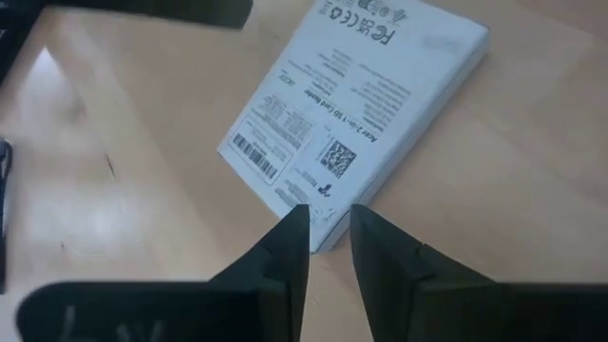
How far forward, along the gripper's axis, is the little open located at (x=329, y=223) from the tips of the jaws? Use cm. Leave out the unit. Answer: 2.1
